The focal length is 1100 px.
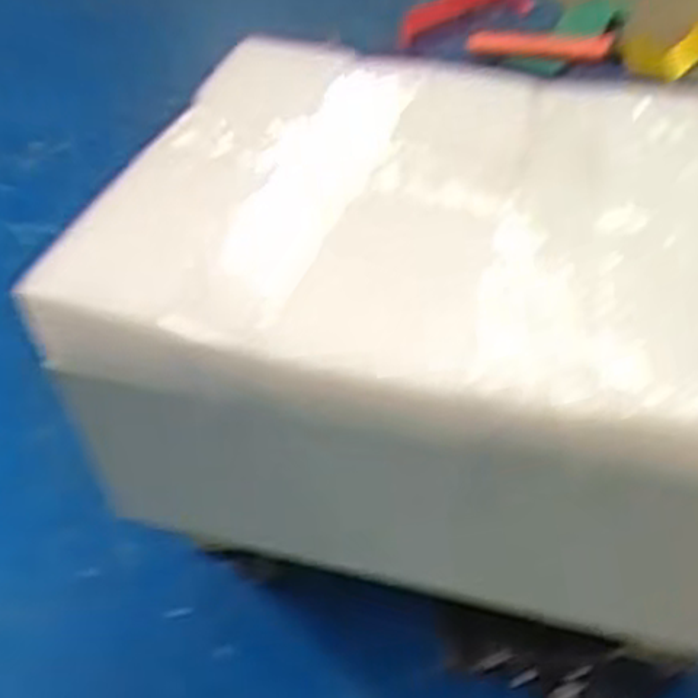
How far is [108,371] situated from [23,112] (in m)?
0.750

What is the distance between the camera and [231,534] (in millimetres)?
509

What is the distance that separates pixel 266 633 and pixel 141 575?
0.097 meters

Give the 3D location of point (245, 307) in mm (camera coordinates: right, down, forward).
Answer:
(-40, -15, 439)

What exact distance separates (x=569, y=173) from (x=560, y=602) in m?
0.184

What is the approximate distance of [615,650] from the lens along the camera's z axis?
0.451m

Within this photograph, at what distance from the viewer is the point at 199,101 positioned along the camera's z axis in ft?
1.804

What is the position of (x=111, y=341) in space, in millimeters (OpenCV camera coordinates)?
(-94, -2, 454)

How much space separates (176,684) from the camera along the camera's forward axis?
1.903 ft

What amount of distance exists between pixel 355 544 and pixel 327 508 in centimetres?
2.2

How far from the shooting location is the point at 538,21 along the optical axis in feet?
3.723

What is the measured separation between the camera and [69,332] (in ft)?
1.510

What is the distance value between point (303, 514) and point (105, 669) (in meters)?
0.192

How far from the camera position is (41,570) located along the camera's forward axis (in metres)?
0.667

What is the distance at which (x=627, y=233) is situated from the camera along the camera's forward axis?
17.45 inches

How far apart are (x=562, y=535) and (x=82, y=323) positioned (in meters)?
0.208

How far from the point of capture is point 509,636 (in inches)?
18.51

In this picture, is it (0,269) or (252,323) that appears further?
(0,269)

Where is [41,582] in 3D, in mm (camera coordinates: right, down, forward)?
(-181, 139, 661)
